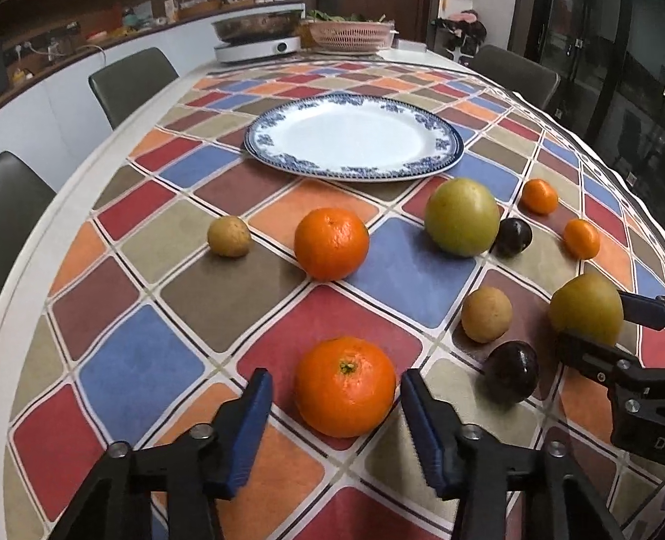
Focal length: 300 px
- Estimate the distance from the camera to the spot at pixel (330, 434). (Unit: millimeters) No need to be exact. Digits only.
= 102
- Compute the depth of the spot at pixel (511, 121) in camera coordinates. (Unit: millimeters) No need to be exact. Digits only.
= 383
- Would you say the spot at pixel (331, 464) lies more than 50 millimeters from where the camera is? (yes/no)
= Yes
- Please tell me the depth of the spot at pixel (559, 402) as seen from the camera. (Unit: millimeters) No need to be exact. Digits only.
= 114
- What depth does the camera see the spot at pixel (474, 205) at (millimeters)? No need to be exact. Digits only.
= 155
- Camera-to-spot at pixel (579, 241) range (millimeters)? No need to be exact. Digits only.
= 171
- Depth estimate for the spot at pixel (337, 403), please. (Unit: millimeters) No need to be exact. Digits only.
= 96
- The spot at pixel (579, 241) from the spot at pixel (474, 205), distance (millimeters)? No need to be exact. Digits only.
= 110
